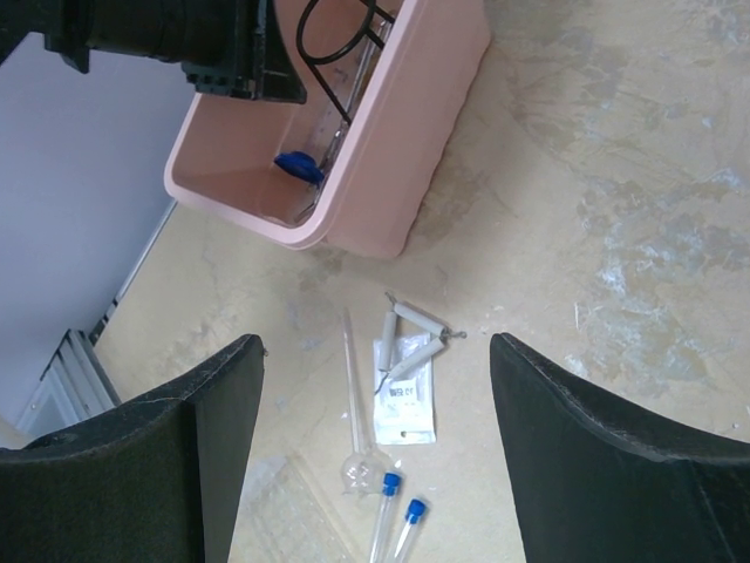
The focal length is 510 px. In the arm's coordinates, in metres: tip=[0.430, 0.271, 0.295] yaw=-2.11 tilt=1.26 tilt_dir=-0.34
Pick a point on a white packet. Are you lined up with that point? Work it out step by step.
White packet: pixel (403, 399)
Going straight down, the gripper lands at: (576, 405)
Error right in the picture ≈ -0.144 m
Error up in the picture ≈ 0.011 m
Picture right, in the arm's axes = (cos(yaw), sin(yaw)) = (cos(-2.11), sin(-2.11)) = (-0.513, -0.858)
Picture up, in the arm's axes = (-sin(yaw), cos(yaw)) = (0.858, -0.513)
Move = error right × picture right + error up × picture up = -0.144 × (-0.513, -0.858) + 0.011 × (0.858, -0.513) = (0.083, 0.118) m
New position = tip + move = (0.430, 0.271) + (0.083, 0.118) = (0.513, 0.389) m
Distance to move = √(0.083² + 0.118²) = 0.144 m
Lined up (within 0.02 m)? 0.144 ≥ 0.02, so no
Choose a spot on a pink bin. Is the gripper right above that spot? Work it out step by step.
Pink bin: pixel (224, 181)
Going straight down, the gripper lands at: (576, 405)
Error right in the picture ≈ -0.290 m
Error up in the picture ≈ 0.224 m
Picture right, in the arm's axes = (cos(yaw), sin(yaw)) = (cos(-2.11), sin(-2.11)) = (-0.513, -0.858)
Picture up, in the arm's axes = (-sin(yaw), cos(yaw)) = (0.858, -0.513)
Move = error right × picture right + error up × picture up = -0.290 × (-0.513, -0.858) + 0.224 × (0.858, -0.513) = (0.341, 0.134) m
New position = tip + move = (0.430, 0.271) + (0.341, 0.134) = (0.771, 0.405) m
Distance to move = √(0.341² + 0.134²) = 0.366 m
Lined up (within 0.02 m)? 0.366 ≥ 0.02, so no
